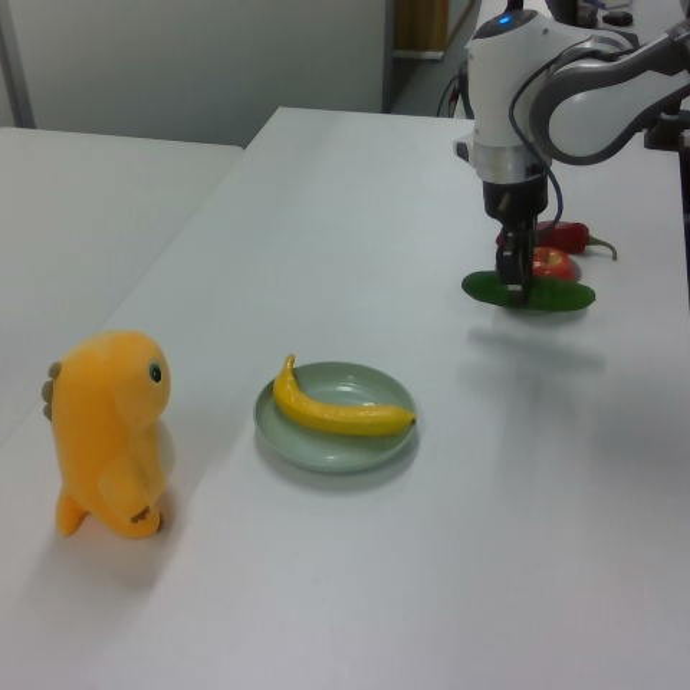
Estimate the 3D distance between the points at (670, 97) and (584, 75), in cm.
8.2
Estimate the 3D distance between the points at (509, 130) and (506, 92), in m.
0.05
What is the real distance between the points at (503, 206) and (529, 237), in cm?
6.1
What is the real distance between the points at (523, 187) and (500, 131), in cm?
8.1
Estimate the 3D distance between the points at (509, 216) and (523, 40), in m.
0.21
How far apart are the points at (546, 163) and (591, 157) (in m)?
0.13
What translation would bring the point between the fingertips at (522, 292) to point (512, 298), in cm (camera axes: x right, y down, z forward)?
-2.3, 0.9, -2.9
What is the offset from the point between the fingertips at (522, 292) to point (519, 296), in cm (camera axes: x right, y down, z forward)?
-1.5, 0.8, -3.4
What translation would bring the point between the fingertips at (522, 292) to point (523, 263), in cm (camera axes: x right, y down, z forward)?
-1.8, -3.3, -6.0
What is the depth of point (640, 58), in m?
0.84
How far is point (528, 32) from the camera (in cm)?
93.8
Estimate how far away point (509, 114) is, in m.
0.98
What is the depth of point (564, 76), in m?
0.89
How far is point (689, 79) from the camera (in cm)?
83.3
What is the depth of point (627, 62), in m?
0.85
